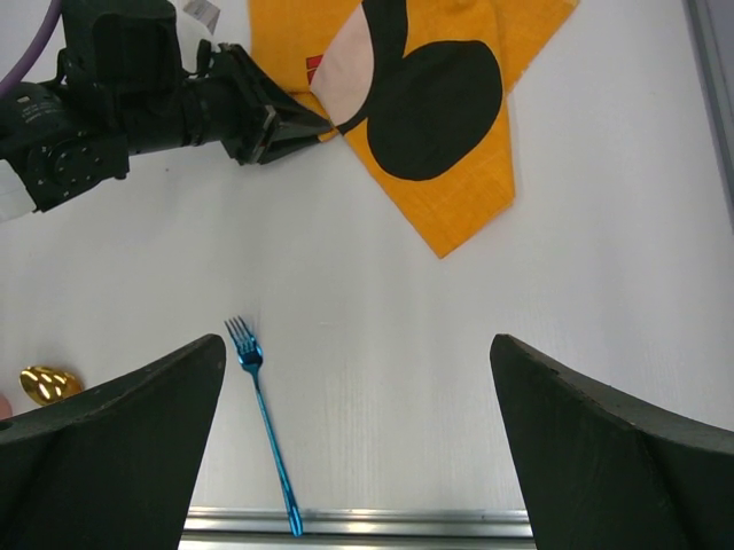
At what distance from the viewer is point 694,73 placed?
45.0cm

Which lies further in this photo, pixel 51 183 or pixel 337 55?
pixel 337 55

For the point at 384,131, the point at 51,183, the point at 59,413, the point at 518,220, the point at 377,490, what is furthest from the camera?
the point at 384,131

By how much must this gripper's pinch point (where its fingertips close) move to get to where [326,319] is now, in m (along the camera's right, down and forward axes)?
(-0.037, 0.020, 0.304)

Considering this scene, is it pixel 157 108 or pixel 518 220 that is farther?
pixel 518 220

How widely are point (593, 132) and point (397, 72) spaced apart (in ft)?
0.695

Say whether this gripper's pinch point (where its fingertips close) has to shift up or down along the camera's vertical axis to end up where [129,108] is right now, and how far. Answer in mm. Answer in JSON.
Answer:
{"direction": "up", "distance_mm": 150}

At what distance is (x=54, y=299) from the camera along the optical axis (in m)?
0.507

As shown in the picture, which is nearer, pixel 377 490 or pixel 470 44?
pixel 377 490

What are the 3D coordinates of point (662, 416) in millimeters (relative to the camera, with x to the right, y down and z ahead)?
(55, 25, 82)

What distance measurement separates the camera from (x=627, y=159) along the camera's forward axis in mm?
439

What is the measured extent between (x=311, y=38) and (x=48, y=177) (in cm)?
33.8

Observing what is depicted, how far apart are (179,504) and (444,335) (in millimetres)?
341

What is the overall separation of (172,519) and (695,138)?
53.1 centimetres

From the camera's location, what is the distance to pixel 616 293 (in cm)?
41.5

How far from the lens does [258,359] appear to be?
45.5 centimetres

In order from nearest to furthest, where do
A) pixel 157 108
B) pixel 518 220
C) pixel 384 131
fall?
pixel 157 108 → pixel 518 220 → pixel 384 131

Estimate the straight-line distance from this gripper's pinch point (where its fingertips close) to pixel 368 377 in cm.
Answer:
29.6

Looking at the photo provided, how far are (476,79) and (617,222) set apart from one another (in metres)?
0.202

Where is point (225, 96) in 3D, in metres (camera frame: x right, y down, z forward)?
(-0.128, -0.165, 0.404)

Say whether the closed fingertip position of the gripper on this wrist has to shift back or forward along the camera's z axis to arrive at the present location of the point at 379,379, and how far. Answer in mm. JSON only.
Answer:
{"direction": "forward", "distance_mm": 285}

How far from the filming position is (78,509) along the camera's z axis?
0.073 meters

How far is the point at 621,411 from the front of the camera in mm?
84

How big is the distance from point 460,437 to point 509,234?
19.9cm

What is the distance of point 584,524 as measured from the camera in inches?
3.47

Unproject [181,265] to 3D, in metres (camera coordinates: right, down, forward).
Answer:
(-0.202, -0.015, 0.488)

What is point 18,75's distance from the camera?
31.6 centimetres
